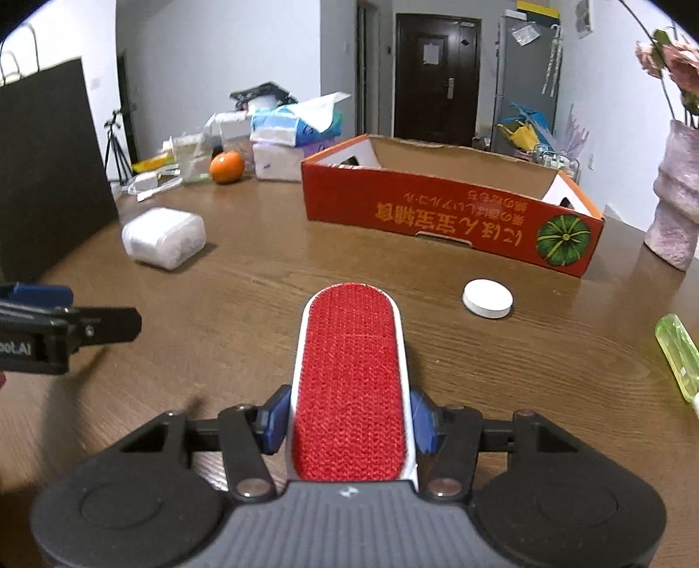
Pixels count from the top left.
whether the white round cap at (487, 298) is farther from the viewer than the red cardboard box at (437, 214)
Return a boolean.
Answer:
False
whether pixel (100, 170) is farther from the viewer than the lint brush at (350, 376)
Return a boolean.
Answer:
True
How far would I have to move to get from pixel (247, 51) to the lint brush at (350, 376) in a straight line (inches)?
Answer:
About 128.4 inches.
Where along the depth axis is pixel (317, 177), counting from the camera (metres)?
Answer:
About 0.328 metres.
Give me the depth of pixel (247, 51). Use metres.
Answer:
About 2.110 metres.
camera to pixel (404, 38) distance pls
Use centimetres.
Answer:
About 319.8 centimetres.
